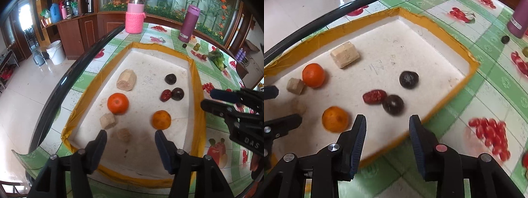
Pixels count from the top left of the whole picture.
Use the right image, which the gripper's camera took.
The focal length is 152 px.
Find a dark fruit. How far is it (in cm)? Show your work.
Position in the image: (393, 104)
Edge pixels: (385, 98), (402, 112)
Size in the image = sqrt((402 - 385)^2 + (112 - 98)^2) = 22 px
Actual size: about 2.6 cm
Distance = focal length * actual size / size in the image = 152 * 2.6 / 22 = 18.0 cm
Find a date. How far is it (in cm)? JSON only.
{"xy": [374, 97], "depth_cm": 18.7}
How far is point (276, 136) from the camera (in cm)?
10.8
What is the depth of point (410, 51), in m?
0.246
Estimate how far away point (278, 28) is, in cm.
151.1
